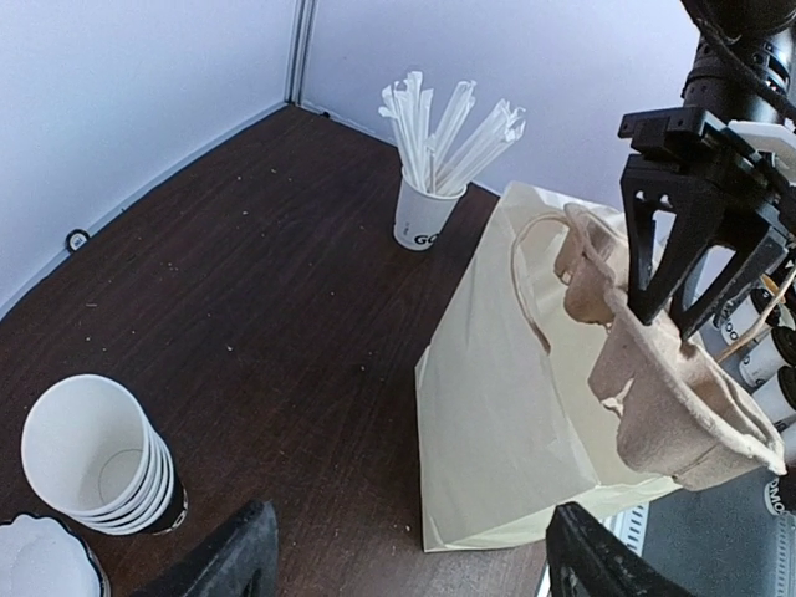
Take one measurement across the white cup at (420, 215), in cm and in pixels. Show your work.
Physical size ≈ 7.1 cm
Edge pixels: (395, 211), (447, 220)
Apparent size = √((447 − 395)² + (220 − 211)²) = 53 px
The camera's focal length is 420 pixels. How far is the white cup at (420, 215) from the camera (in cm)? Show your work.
Depth = focal length × physical size ÷ apparent size = 420 × 7.1 ÷ 53 = 56.3 cm
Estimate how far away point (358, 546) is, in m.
0.35
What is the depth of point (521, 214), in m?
0.26
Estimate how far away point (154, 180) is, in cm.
56.2
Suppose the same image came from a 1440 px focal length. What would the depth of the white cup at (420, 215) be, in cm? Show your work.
Depth = focal length × physical size ÷ apparent size = 1440 × 7.1 ÷ 53 = 192.9 cm
